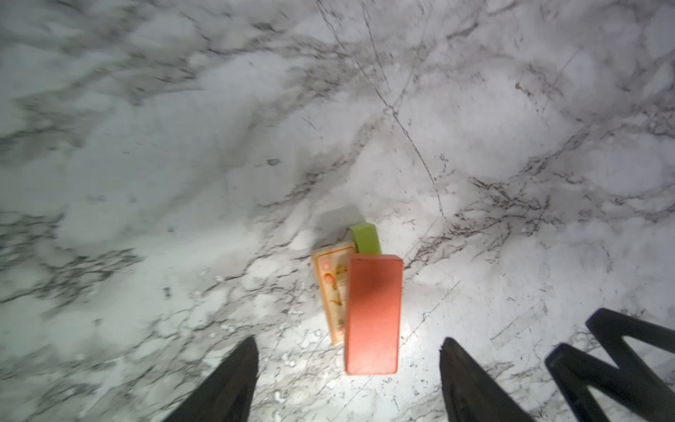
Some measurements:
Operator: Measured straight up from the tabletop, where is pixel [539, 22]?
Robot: Its height is 0.000 m.
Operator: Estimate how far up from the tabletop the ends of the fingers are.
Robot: The tips are 0.091 m up.
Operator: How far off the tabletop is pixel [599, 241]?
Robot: Its height is 0.000 m.
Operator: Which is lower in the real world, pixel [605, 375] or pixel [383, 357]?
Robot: It's pixel [383, 357].
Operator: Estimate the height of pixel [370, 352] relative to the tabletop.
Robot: Its height is 0.059 m.
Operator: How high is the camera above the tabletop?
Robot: The camera is at 0.183 m.
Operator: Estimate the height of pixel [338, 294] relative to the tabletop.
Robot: It's 0.030 m up.
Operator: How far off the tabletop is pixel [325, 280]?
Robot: Its height is 0.029 m.
